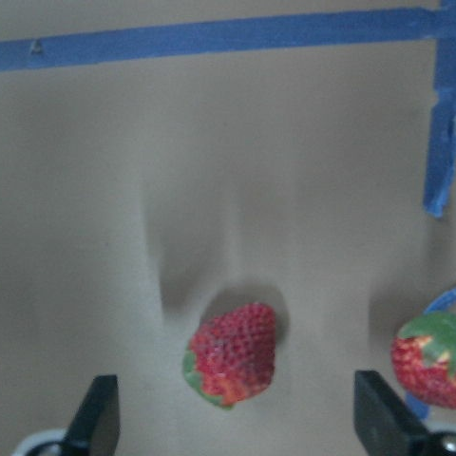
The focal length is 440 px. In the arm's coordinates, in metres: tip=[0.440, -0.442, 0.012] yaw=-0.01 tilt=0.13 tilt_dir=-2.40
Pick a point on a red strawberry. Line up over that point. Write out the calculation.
Red strawberry: at (230, 355)
Spot straight below the gripper: (234, 388)
Gap right in the picture ≈ 0.000 m
Gap up in the picture ≈ 0.018 m
Picture right, in the arm's axes = (cos(yaw), sin(yaw)) = (cos(-0.01), sin(-0.01)) = (1.000, -0.010)
Picture up, in the arm's axes = (-sin(yaw), cos(yaw)) = (0.010, 1.000)
Move = gap right × picture right + gap up × picture up = 0.000 × (1.000, -0.010) + 0.018 × (0.010, 1.000) = (0.000, 0.018) m
New position = tip + move = (0.440, -0.442) + (0.000, 0.018) = (0.440, -0.424) m
Distance to move = √(0.000² + 0.018²) = 0.018 m
Lined up already (within 0.02 m)? 0.018 < 0.02, so yes
